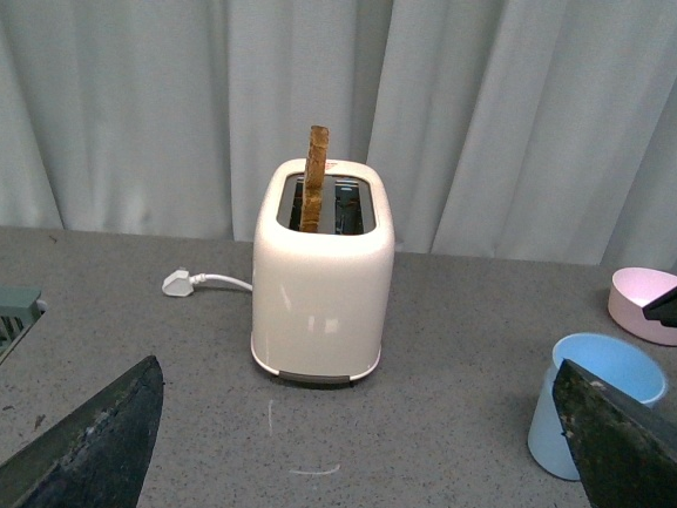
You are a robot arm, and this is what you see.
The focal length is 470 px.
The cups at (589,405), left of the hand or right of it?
Right.
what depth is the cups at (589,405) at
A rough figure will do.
9 cm.
